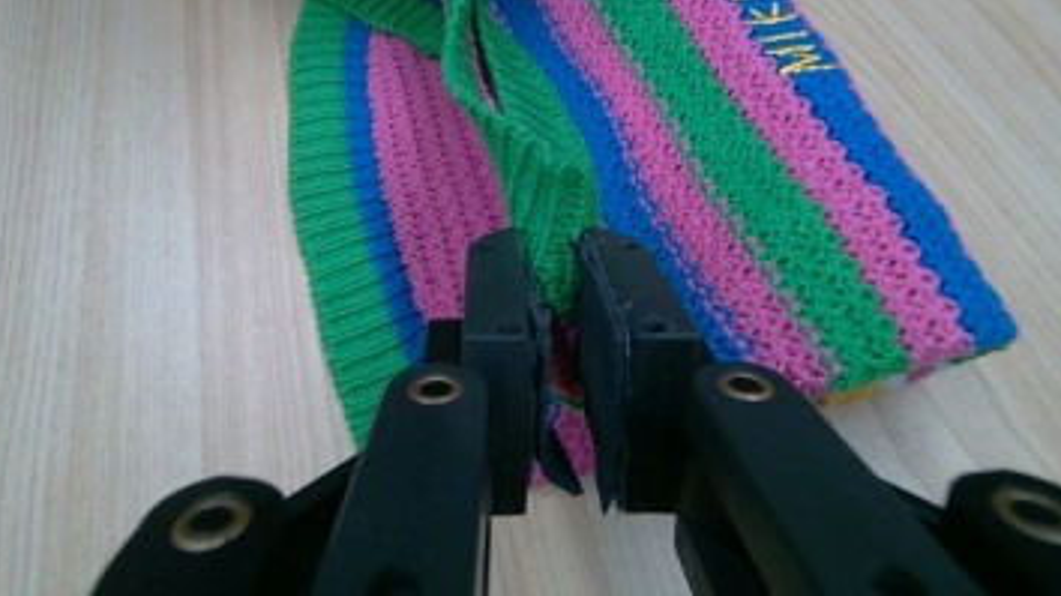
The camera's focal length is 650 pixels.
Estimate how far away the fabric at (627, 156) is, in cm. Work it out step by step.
Physical size ≈ 14.0 cm
Edge pixels: (298, 232), (862, 103)
Size in the image = √((862 - 298)² + (232 - 103)²) = 579 px
Depth = focal length · physical size / size in the image = 650 · 14.0 / 579 = 15.7 cm
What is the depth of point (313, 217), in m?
0.169
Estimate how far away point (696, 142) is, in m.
0.156
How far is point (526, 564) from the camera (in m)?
0.132
